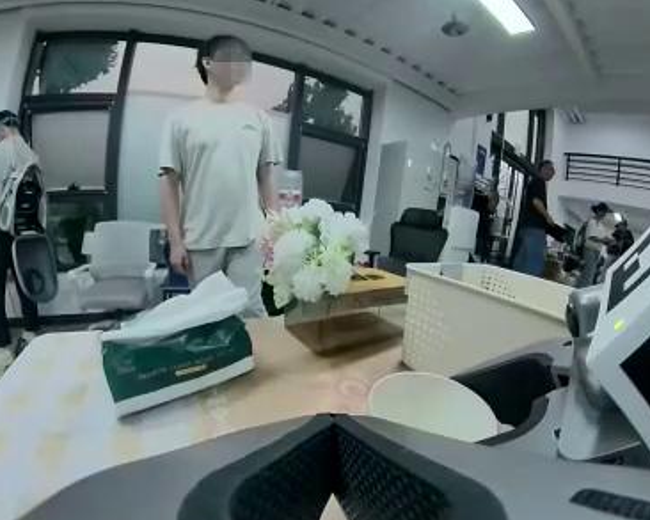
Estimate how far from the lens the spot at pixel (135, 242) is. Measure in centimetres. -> Maybe 185 centimetres.
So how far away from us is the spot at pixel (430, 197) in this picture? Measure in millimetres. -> Estimated at 2848 millimetres.
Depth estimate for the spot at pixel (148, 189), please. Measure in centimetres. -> 219 centimetres from the camera.
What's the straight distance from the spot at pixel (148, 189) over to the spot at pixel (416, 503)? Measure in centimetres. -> 279 centimetres or so.
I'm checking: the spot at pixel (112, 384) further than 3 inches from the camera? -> yes
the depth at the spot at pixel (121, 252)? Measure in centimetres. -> About 181 centimetres from the camera.
